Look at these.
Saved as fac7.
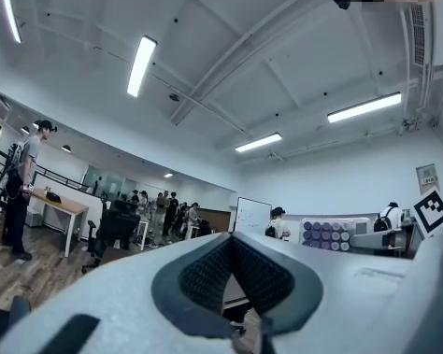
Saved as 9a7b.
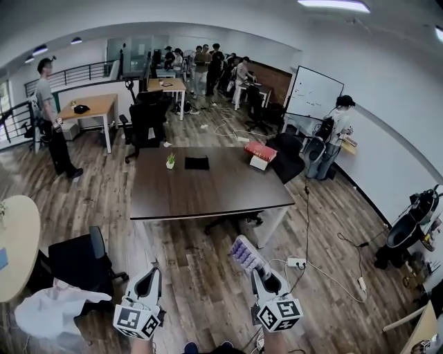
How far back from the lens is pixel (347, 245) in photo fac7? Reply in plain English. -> Its depth is about 0.20 m.
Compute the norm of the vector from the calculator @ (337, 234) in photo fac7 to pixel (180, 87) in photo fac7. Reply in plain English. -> It comes to 3.32 m.
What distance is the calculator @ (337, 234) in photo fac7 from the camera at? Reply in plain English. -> 0.22 m.
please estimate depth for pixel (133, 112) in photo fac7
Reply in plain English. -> It's about 2.98 m away.
